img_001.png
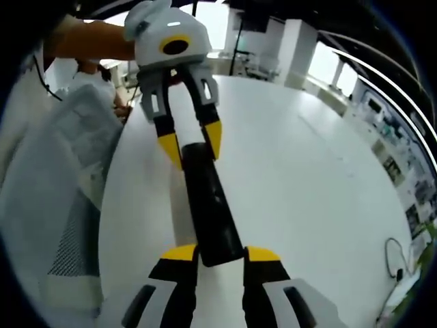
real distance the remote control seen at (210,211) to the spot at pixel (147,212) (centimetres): 10.3
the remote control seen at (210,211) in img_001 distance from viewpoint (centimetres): 13.3
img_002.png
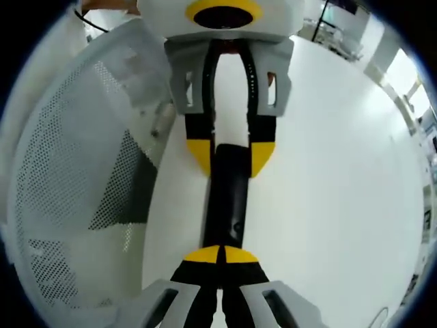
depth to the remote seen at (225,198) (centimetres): 14.5
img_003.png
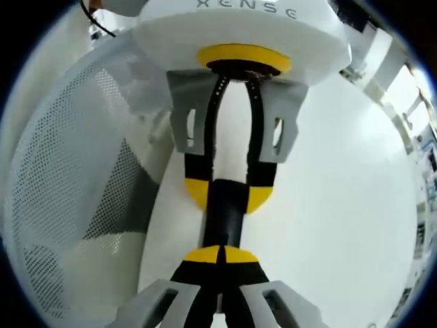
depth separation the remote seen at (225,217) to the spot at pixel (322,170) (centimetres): 4.6
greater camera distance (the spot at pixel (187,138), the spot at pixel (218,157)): spot at pixel (218,157)
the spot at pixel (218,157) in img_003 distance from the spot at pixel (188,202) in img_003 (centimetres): 7.1
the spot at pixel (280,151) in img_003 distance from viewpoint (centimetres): 10.5
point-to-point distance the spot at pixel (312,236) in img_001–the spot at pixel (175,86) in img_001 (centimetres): 62.8
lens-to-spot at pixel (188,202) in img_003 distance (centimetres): 16.9
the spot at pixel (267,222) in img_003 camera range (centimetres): 16.5
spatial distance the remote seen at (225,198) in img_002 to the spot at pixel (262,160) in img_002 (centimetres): 5.3
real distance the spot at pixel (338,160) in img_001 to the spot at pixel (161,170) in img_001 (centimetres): 47.2
